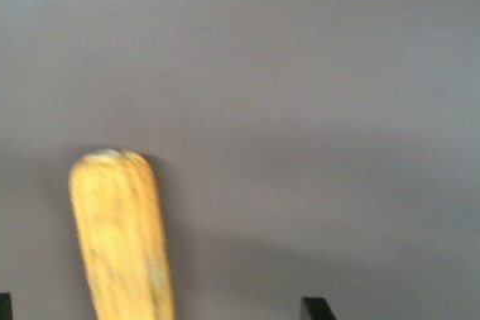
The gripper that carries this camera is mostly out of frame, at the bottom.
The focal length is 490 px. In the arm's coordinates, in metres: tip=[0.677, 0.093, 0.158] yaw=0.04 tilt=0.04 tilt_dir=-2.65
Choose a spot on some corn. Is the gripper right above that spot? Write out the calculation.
Corn: at (111, 184)
Where the gripper would land: (182, 189)
Offset right in the picture ≈ -0.037 m
Offset up in the picture ≈ 0.014 m
Picture right, in the arm's axes = (cos(yaw), sin(yaw)) = (cos(0.04), sin(0.04)) = (0.999, 0.040)
Picture up, in the arm's axes = (-sin(yaw), cos(yaw)) = (-0.040, 0.999)
Move = offset right × picture right + offset up × picture up = -0.037 × (0.999, 0.040) + 0.014 × (-0.040, 0.999) = (-0.038, 0.013) m
Goal = tip + move = (0.677, 0.093) + (-0.038, 0.013) = (0.639, 0.106) m
Distance to move = √((-0.038)² + 0.013²) = 0.040 m
Lined up (within 0.02 m)? 0.040 ≥ 0.02, so no
